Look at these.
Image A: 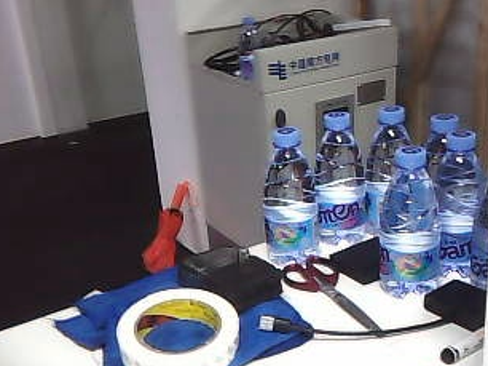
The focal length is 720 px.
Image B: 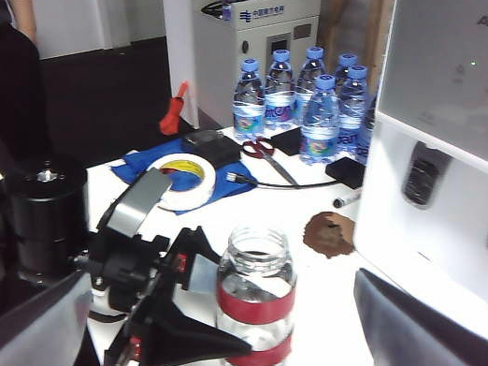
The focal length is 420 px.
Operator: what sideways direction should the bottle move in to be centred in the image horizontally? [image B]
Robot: Left
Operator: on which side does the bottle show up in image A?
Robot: Right
